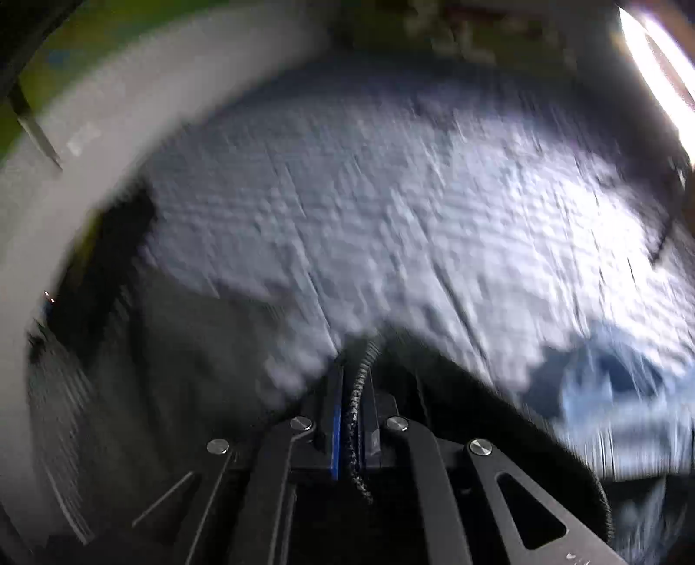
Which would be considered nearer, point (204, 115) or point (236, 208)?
point (236, 208)

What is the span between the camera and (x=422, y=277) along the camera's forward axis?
0.688ft

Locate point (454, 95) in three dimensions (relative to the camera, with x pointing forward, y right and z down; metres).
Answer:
(0.375, 0.202, -0.379)

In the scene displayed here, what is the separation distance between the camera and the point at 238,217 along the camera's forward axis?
0.907 feet

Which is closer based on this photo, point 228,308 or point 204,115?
point 228,308

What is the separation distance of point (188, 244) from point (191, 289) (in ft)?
0.23

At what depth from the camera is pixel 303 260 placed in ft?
0.77

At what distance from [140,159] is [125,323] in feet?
1.88

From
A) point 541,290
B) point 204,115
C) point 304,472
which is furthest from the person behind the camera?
point 204,115

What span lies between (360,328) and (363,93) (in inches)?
18.22

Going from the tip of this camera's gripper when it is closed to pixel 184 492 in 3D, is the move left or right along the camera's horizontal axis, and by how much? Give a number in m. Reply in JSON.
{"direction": "left", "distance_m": 0.043}

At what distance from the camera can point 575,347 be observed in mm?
150

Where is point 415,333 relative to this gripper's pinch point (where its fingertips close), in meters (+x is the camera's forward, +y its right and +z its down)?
(0.060, 0.048, -0.009)

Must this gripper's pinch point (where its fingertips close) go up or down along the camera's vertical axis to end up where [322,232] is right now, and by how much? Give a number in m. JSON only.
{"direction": "up", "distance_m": 0.095}

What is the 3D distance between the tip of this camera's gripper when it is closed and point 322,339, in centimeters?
7.1

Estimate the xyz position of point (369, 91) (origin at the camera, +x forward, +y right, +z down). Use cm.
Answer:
(41.1, 4.1, -39.8)

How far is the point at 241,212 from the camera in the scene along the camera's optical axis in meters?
0.28

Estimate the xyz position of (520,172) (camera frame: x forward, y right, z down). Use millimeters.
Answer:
(249, 207, -148)

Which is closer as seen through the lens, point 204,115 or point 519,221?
point 519,221

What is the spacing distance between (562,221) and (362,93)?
41.9 cm

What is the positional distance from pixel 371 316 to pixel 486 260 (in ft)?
0.37

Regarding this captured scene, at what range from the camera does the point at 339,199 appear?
265 millimetres

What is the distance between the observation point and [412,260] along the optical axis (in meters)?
0.22

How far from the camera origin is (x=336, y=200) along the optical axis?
0.872 feet

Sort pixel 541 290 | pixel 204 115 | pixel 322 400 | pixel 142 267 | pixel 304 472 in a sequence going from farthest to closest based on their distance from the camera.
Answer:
pixel 204 115 → pixel 142 267 → pixel 541 290 → pixel 322 400 → pixel 304 472

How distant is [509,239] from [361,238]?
0.459 ft

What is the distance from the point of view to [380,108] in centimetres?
36.2
